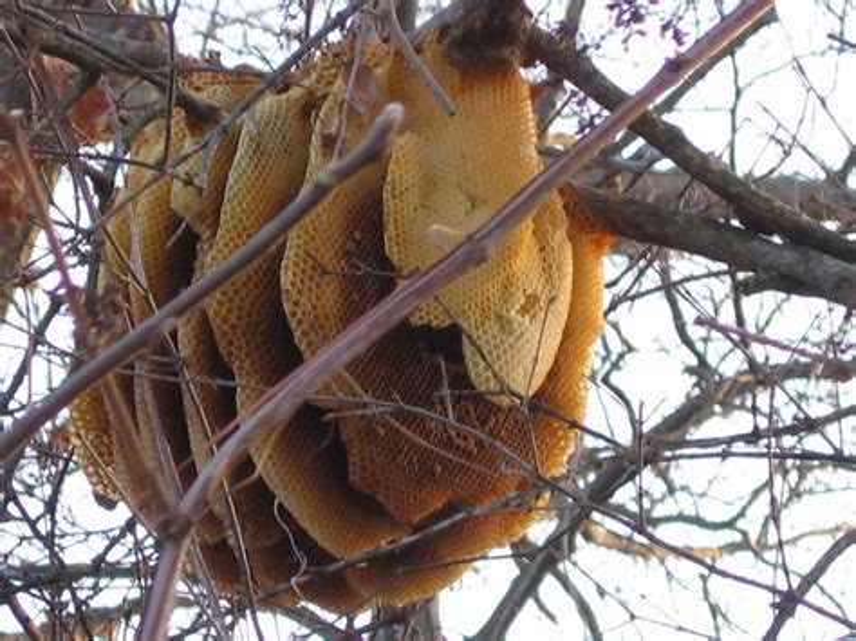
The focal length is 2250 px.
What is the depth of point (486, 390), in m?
1.29
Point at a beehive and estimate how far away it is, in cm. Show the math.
Position in the image: (322, 284)
Edge pixels: (327, 603), (387, 46)
Size in pixels = √((387 - 327)² + (603 - 46)²) = 560 px
Real size ≈ 33.0 cm
Distance = focal length · real size / size in pixels = 2250 · 33.0 / 560 = 132.6 cm
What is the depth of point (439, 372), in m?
1.32
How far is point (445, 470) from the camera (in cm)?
133.3
